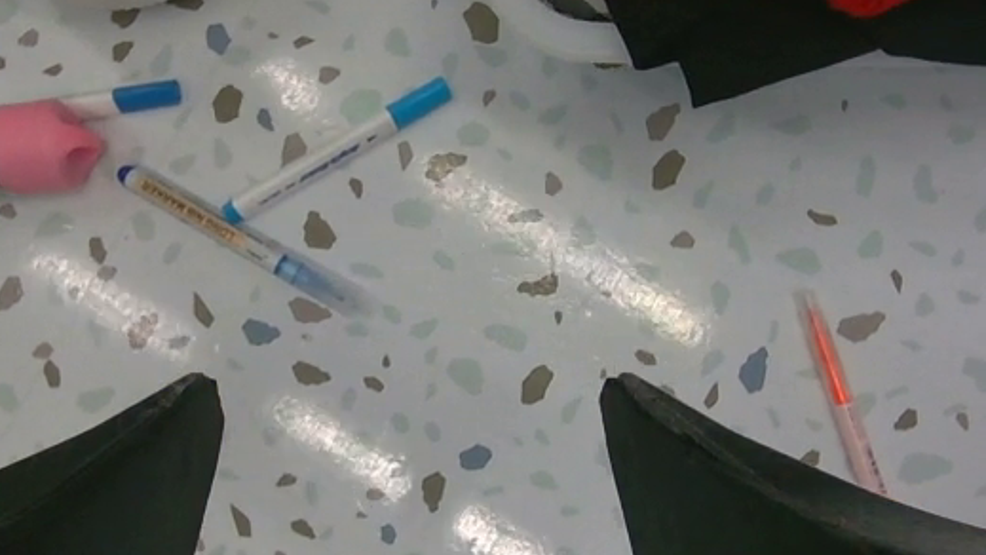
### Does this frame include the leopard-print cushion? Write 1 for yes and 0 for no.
0

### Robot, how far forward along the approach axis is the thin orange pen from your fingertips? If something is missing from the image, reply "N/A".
approx. 105 millimeters

